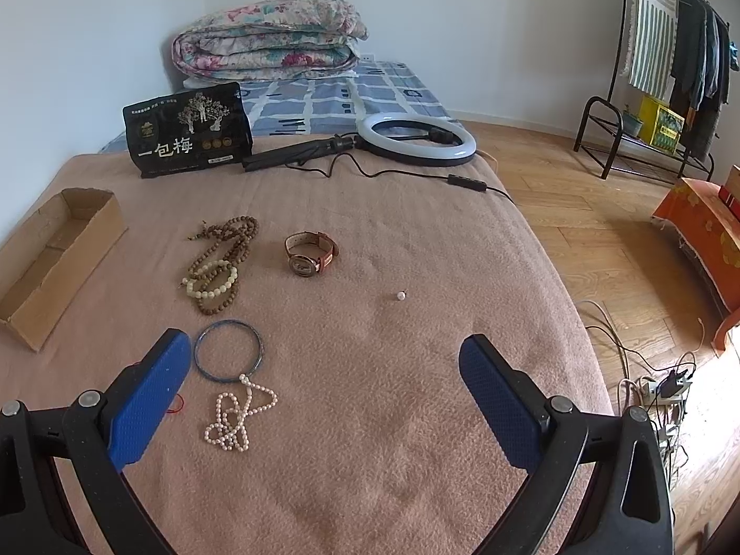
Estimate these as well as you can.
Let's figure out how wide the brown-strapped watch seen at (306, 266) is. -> 2.3in
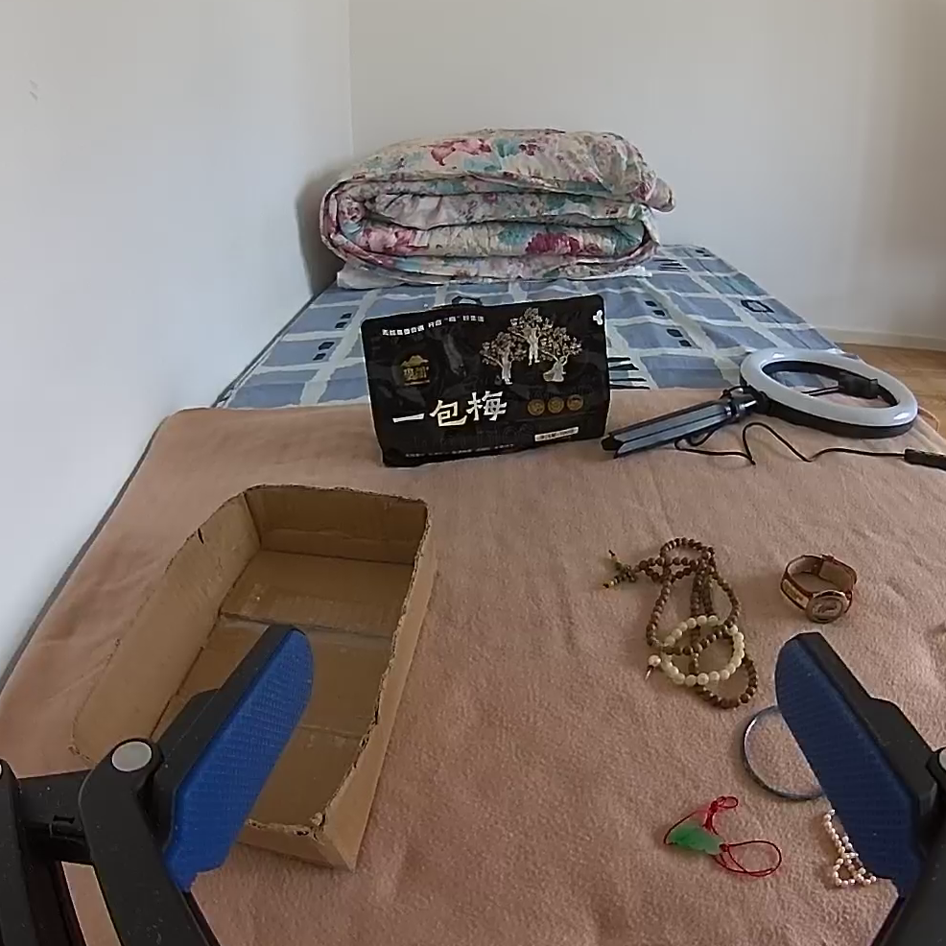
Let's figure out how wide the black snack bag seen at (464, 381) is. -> 5.8in
